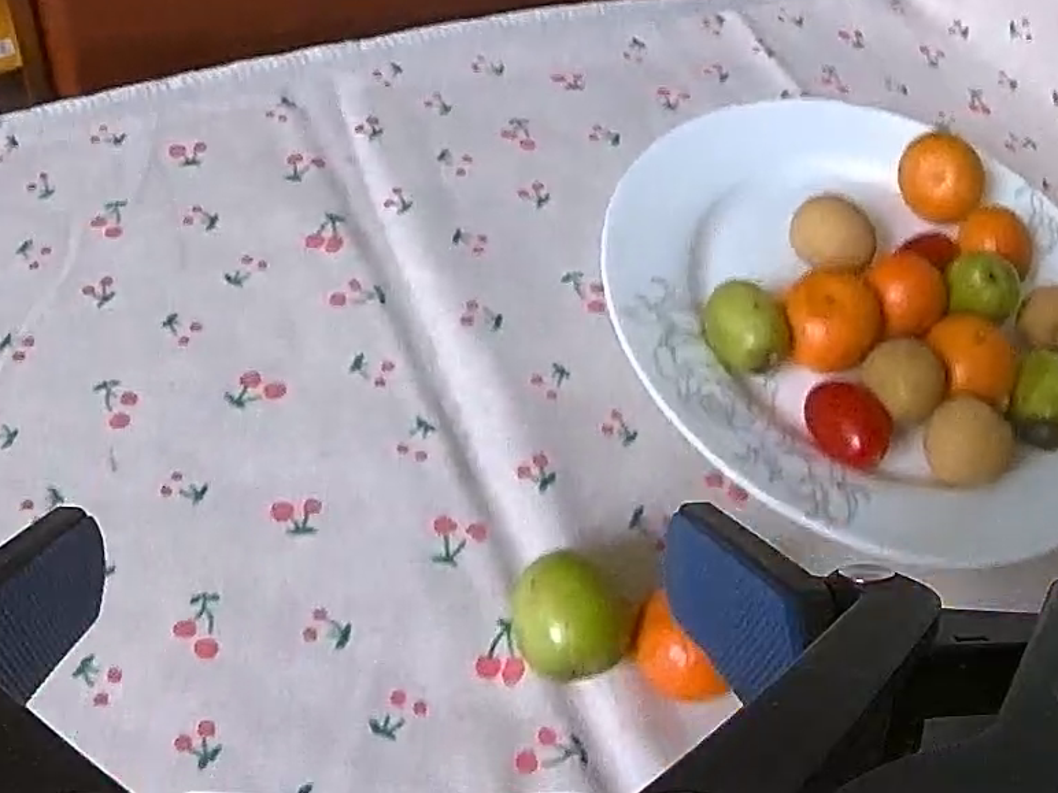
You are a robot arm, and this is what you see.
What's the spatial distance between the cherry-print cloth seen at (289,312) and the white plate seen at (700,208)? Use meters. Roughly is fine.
~0.15 meters
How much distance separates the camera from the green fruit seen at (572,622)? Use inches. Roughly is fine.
~9 inches
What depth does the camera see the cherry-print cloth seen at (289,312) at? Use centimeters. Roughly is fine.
~32 centimeters
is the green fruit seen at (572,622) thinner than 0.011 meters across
no
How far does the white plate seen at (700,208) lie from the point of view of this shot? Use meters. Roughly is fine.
~0.35 meters
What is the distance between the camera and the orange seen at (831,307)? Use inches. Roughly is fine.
~11 inches
